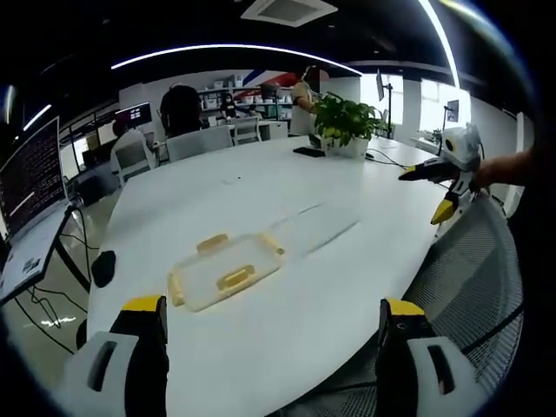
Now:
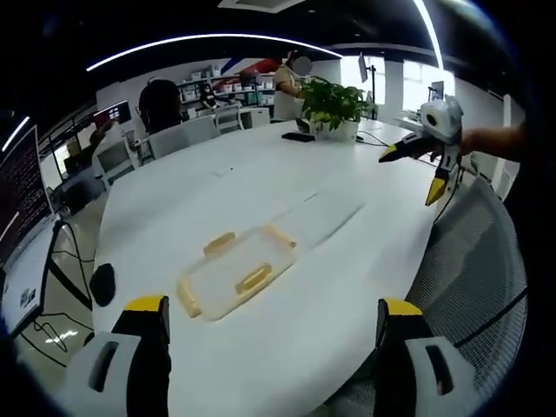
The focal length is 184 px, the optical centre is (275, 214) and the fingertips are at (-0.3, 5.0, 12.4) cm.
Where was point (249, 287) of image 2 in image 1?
[231, 284]
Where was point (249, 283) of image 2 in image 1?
[231, 281]
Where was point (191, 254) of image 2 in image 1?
[186, 251]
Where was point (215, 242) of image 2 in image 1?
[209, 241]
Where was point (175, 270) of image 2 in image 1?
[169, 263]
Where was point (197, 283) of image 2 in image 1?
[187, 277]
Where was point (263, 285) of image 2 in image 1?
[246, 284]
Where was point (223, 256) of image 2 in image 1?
[215, 255]
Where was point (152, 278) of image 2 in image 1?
[149, 267]
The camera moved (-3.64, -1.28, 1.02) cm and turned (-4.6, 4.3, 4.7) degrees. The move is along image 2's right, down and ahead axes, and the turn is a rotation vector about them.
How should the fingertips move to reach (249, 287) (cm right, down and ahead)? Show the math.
Same point in image 1: (231, 284)
Lens distortion: small
With the camera's turn undone = (231, 284) rotated by (4.6, -4.3, -4.7) degrees = (223, 273)
Disparity in x = 223 - 249 = -26 px
Pixels from centre = 223 - 275 = -52 px
Depth = (focal length * move right - pixels from centre * move ahead) / disparity = (184 * (-3.64) - (-52) * 1.02) / (-26) = (-669.76 - (-53.04)) / (-26) = -616.72 / (-26) = 23.7 cm
Right of the camera: about -3.5 cm
Down from the camera: about 9.9 cm
From the fingertips = (right, down, depth) - fingertips = (-3.5, 9.9, 23.7) - (-0.3, 5.0, 12.4) = (-3.2, 4.9, 11.3) cm
Is that point where the fingertips would close? no
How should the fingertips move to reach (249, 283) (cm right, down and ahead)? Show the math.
Same point in image 1: (231, 281)
Lens distortion: too large to triangulate
Estimated depth: about 22.7 cm
Right of the camera: about -3.4 cm
Down from the camera: about 9.0 cm
From the fingertips = (right, down, depth) - fingertips = (-3.4, 9.0, 22.7) - (-0.3, 5.0, 12.4) = (-3.1, 4.0, 10.3) cm
Is that point where the fingertips would close? no
